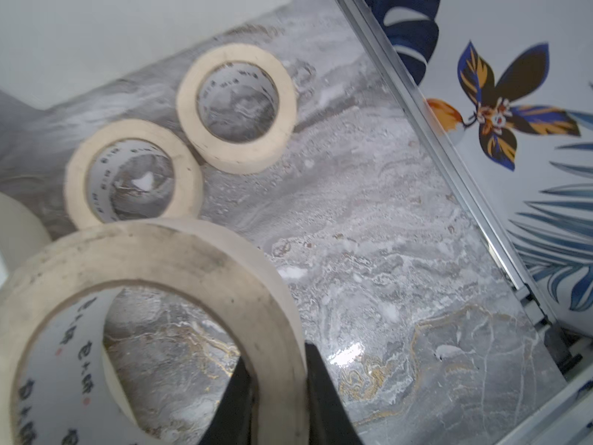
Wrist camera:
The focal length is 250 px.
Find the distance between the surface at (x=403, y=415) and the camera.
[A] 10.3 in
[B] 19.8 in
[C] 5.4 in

A

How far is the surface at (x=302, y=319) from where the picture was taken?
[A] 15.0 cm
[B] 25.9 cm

B

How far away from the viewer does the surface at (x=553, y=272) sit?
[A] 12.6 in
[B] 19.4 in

A

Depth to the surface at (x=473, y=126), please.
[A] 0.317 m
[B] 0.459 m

A

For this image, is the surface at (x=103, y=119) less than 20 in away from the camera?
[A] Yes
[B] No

A

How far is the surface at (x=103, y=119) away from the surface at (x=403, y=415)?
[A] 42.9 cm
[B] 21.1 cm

A

